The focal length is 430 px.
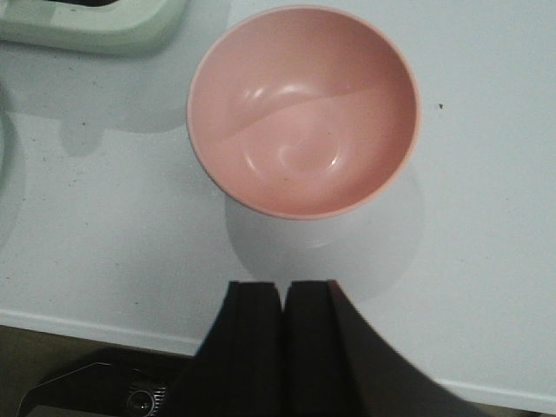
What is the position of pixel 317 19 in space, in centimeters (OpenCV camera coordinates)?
(2.6, -10.9, 26.3)

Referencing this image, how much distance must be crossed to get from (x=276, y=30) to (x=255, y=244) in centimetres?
13.6

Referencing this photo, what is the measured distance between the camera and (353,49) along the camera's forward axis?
0.275 meters

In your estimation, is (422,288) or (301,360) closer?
(301,360)

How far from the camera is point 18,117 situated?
0.316 m

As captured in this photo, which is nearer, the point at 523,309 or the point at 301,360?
the point at 301,360

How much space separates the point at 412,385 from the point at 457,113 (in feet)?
0.905

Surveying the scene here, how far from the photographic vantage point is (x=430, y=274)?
0.914 ft

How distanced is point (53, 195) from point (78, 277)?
0.203 feet

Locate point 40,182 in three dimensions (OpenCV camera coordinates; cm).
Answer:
(-16.5, -1.2, 30.3)

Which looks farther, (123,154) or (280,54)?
(123,154)

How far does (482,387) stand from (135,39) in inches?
12.03

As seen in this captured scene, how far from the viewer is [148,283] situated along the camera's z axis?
282 millimetres

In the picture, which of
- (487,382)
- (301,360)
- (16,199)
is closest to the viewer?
(301,360)

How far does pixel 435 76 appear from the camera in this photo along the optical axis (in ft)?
1.035

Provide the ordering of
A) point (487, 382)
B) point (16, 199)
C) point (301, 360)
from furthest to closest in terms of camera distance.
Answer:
1. point (16, 199)
2. point (487, 382)
3. point (301, 360)

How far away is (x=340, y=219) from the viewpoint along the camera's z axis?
28.9cm

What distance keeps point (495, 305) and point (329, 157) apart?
0.461 feet

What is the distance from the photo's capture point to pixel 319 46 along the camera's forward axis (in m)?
0.277

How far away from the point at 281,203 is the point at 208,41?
0.497 feet

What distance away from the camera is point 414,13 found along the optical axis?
0.330 meters

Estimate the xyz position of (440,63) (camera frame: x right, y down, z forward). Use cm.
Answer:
(12.2, -9.9, 31.8)

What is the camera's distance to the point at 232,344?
0.274 feet
